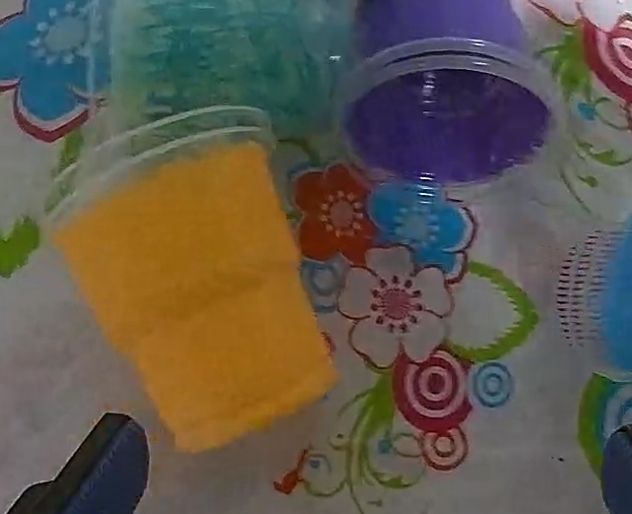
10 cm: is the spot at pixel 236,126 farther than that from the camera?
yes
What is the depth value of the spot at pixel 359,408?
Around 20.3 cm.
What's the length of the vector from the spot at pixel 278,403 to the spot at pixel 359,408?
About 5.1 cm apart.
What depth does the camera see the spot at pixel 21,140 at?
Roughly 22.0 cm.
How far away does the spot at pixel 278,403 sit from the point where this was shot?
Close to 16.1 cm.
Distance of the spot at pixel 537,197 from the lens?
Roughly 23.1 cm from the viewpoint.
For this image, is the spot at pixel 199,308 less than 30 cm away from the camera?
yes
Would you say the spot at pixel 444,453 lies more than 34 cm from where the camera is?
no
